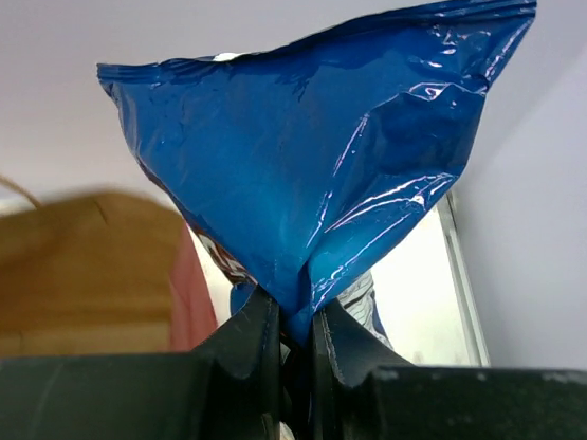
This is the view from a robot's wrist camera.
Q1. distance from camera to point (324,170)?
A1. 11.4 centimeters

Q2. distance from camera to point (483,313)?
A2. 65.7 centimeters

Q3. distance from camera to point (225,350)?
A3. 7.9 centimeters

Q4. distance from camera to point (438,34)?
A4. 11.7 centimeters

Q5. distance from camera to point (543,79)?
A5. 50.5 centimeters

